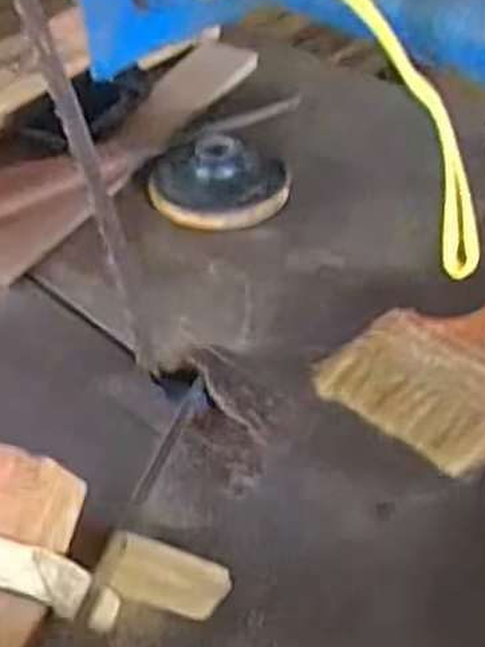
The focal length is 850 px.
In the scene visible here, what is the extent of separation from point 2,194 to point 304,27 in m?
0.26

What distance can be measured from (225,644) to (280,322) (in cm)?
19.3

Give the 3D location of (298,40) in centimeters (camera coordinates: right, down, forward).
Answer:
(4.2, -21.2, 65.7)

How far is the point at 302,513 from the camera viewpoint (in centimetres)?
38.6

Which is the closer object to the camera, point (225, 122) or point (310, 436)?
point (310, 436)

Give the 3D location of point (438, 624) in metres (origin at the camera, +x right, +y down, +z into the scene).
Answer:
(0.082, 0.125, 0.346)

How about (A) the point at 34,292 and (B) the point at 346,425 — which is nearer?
(B) the point at 346,425

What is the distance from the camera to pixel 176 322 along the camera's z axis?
1.584 ft

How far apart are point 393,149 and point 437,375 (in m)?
0.20

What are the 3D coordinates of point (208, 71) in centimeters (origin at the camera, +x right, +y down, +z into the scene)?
(-2.7, -19.4, 67.4)

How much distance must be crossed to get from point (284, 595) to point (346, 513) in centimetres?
5.1

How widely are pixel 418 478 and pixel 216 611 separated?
115 millimetres

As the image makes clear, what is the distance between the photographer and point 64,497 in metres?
0.25

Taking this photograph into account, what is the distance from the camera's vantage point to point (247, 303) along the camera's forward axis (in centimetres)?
49.2

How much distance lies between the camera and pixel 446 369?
43.1 cm

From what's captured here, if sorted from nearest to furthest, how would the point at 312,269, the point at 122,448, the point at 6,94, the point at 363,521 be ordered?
the point at 363,521 → the point at 122,448 → the point at 312,269 → the point at 6,94

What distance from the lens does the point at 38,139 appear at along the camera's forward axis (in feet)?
1.89

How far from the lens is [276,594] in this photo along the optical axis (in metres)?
0.36

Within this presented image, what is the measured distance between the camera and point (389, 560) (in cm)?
37.0

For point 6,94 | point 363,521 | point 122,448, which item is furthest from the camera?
point 6,94

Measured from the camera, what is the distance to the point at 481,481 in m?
0.39

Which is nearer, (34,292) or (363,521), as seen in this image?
(363,521)

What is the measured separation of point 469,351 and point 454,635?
0.15 metres
